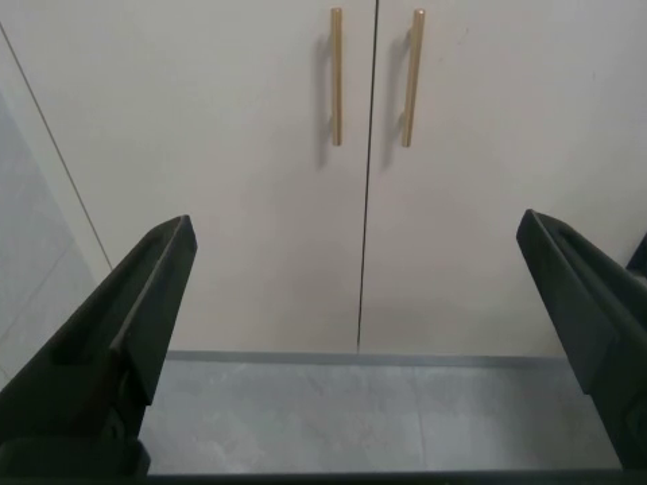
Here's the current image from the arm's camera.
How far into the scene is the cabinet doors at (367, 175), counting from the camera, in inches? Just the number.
22.6

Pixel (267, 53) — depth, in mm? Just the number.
474

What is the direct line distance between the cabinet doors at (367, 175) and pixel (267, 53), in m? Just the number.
0.195

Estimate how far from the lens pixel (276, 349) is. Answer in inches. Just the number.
32.8

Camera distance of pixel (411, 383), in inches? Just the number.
35.6

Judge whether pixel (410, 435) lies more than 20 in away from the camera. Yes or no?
yes

